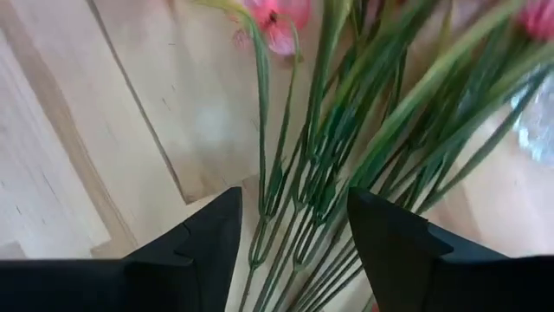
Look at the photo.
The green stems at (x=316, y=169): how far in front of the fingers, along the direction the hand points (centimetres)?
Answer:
4.0
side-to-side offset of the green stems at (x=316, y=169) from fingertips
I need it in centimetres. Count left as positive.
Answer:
-1.1
